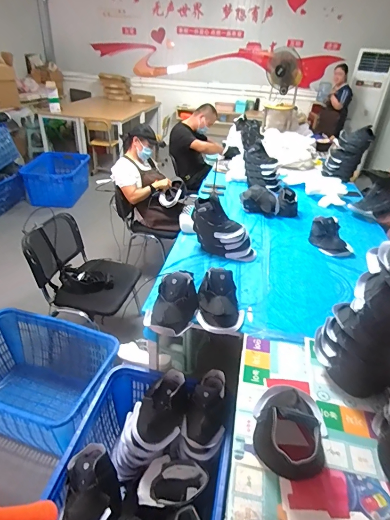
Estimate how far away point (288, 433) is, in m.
0.84
